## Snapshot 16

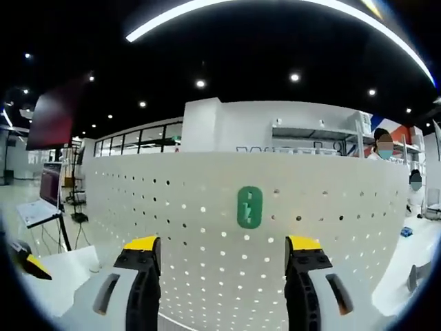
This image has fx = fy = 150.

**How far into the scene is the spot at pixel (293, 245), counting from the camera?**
3.3 in

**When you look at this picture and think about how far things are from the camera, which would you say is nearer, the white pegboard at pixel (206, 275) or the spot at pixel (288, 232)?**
the spot at pixel (288, 232)

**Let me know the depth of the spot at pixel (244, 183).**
5.8 in

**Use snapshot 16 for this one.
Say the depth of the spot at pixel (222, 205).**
6.0 in

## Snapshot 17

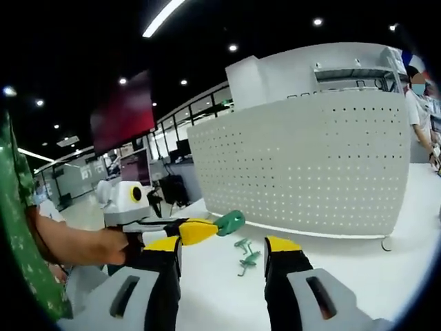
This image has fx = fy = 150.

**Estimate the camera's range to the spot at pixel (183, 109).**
189.7 in

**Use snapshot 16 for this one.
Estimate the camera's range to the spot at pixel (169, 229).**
6.9 in

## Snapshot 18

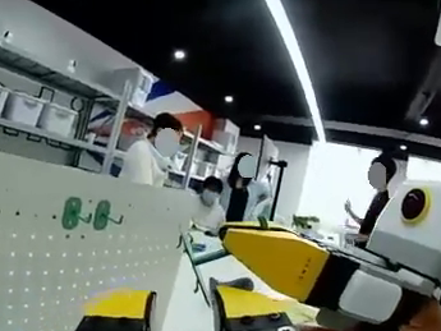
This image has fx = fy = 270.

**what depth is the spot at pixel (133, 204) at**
15.9 in

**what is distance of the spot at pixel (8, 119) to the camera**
63.6 in

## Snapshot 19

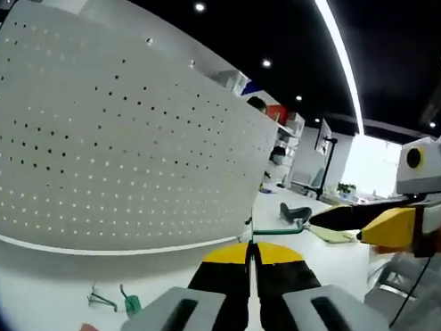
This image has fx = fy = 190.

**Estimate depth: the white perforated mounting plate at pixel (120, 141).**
10.5 in

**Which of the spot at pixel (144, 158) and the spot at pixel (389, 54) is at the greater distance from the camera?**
the spot at pixel (389, 54)

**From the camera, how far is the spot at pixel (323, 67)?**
106.1 in

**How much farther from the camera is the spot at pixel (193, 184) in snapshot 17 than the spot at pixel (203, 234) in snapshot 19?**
79.7 in

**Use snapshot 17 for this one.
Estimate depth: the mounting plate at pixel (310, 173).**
12.0 in

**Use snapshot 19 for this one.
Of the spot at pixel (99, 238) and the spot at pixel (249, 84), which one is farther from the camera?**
the spot at pixel (249, 84)

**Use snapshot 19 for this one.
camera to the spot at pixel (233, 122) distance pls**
16.3 in

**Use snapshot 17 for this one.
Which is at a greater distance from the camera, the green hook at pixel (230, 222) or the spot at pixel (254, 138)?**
the spot at pixel (254, 138)

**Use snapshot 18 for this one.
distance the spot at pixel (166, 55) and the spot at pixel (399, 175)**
202.3 in

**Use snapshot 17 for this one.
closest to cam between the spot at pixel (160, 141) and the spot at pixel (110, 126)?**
the spot at pixel (110, 126)

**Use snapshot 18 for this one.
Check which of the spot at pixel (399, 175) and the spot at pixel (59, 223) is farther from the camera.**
the spot at pixel (399, 175)

